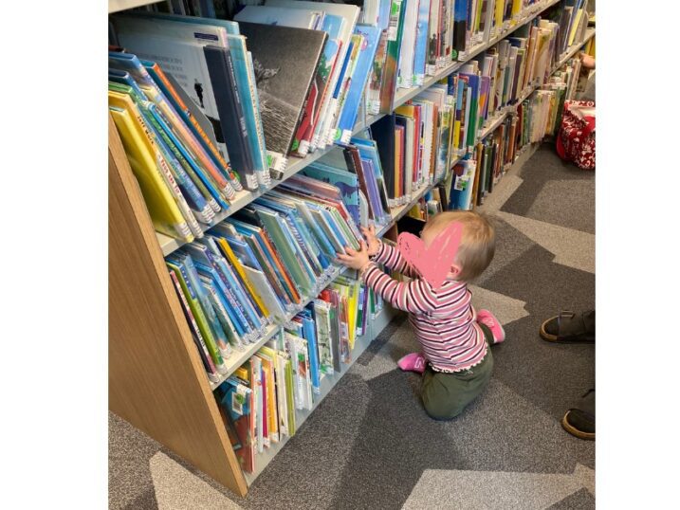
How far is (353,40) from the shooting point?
4.14 ft

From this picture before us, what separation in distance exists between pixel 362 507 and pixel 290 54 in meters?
1.12

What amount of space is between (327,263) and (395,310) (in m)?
0.67

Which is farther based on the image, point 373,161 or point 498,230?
point 498,230

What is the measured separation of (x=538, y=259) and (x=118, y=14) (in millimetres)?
1890

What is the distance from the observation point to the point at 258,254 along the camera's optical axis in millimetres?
1292

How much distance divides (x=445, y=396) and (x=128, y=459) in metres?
0.92

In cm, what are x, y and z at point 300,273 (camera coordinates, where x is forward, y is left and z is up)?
(142, 10, -5)

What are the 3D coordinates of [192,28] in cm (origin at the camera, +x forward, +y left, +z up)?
(101, 26, 40)

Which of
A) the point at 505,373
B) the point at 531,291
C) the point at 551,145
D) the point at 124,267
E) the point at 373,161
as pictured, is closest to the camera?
the point at 124,267

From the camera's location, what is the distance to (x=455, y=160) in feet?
7.16

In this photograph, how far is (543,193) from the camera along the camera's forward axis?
292 centimetres

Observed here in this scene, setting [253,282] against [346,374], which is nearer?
[253,282]

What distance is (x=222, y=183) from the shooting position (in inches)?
43.8

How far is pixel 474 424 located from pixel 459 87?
45.7 inches

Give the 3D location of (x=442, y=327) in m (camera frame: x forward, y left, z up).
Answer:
(1.63, -0.29, -0.21)

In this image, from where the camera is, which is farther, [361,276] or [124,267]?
[361,276]

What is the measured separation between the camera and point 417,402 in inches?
70.1

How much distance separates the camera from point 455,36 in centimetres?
189

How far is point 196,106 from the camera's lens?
106 centimetres

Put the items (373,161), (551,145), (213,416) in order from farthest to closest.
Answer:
(551,145)
(373,161)
(213,416)

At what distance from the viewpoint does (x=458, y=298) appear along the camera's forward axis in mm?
1563

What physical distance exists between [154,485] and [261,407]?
1.31 feet
